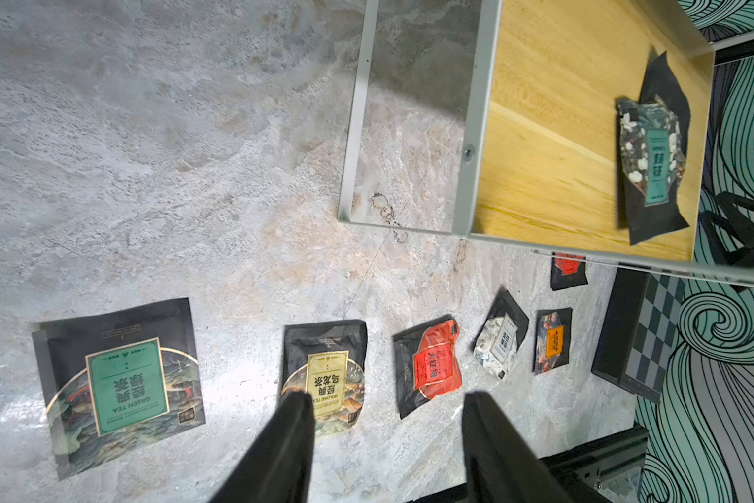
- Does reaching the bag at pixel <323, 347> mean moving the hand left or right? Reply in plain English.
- In this image, the bag at pixel <323, 347> sits on the gripper's left.
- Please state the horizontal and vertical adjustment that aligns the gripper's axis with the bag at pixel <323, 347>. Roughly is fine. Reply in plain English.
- The in-plane displacement from the gripper axis to the bag at pixel <323, 347> amounts to 0.06 meters to the left and 0.13 meters down.
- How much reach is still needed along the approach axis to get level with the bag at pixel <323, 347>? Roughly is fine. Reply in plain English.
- The approach depth from the fingertips to the bag at pixel <323, 347> is about 0.15 meters.
